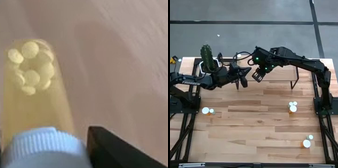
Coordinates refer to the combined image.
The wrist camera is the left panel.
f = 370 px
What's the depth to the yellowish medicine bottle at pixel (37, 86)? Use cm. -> 12.4cm
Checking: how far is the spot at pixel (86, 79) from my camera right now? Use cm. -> 19.7cm
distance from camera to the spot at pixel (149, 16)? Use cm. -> 20.5cm
